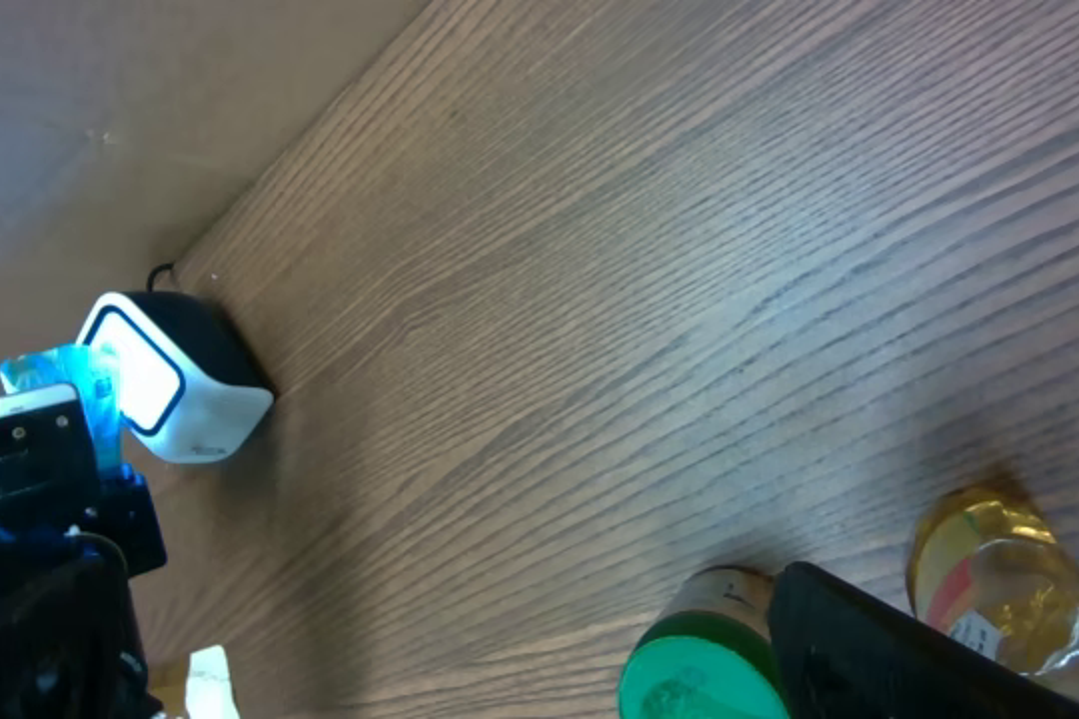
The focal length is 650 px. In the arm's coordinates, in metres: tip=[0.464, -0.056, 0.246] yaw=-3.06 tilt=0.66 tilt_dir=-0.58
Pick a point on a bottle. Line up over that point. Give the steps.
Bottle: at (1002, 596)
Where the gripper would land: (742, 414)
Offset right in the image: about 0.088 m
Offset up in the image: about -0.042 m
Image right, in the arm's axes = (cos(yaw), sin(yaw)) = (cos(-3.06), sin(-3.06)) = (-0.997, -0.082)
Image up, in the arm's axes = (-sin(yaw), cos(yaw)) = (0.082, -0.997)
Move = offset right * image right + offset up * image up = 0.088 * (-0.997, -0.082) + (-0.042) * (0.082, -0.997) = (-0.091, 0.035) m
New position = tip + move = (0.464, -0.056) + (-0.091, 0.035) = (0.373, -0.021) m
Length of the move = sqrt((-0.091)^2 + 0.035^2) = 0.097 m
Lined up already (within 0.02 m)? 0.097 >= 0.02, so no
